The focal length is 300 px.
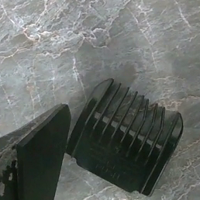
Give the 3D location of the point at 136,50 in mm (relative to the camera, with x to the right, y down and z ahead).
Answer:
(19, -25, 154)

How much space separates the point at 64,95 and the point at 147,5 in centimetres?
6.4

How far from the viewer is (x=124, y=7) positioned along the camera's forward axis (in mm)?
154

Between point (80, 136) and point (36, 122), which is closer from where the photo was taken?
point (36, 122)

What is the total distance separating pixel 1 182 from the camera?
0.088 meters

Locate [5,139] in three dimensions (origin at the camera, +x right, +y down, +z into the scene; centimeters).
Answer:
(-3.1, 1.3, 10.9)

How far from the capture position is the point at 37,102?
16.8 cm

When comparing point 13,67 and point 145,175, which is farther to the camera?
point 13,67

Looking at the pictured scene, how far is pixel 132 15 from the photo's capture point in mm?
153

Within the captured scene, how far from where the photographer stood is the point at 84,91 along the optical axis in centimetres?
16.2

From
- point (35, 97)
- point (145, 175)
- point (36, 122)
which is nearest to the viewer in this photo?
point (36, 122)

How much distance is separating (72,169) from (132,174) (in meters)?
0.034

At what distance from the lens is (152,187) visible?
0.149 m

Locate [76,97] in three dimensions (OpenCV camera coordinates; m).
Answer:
(-0.012, -0.001, 0.163)

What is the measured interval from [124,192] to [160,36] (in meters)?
0.083

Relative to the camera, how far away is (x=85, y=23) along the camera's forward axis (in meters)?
0.159

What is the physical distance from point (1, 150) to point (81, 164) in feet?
0.207

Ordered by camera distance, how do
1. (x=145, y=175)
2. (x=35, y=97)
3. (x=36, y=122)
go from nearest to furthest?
(x=36, y=122), (x=145, y=175), (x=35, y=97)

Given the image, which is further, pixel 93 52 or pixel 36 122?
pixel 93 52

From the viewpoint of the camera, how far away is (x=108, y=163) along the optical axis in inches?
5.93

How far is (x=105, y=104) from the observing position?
0.151 meters

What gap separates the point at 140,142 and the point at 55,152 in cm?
3.9

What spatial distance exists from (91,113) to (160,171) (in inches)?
1.71
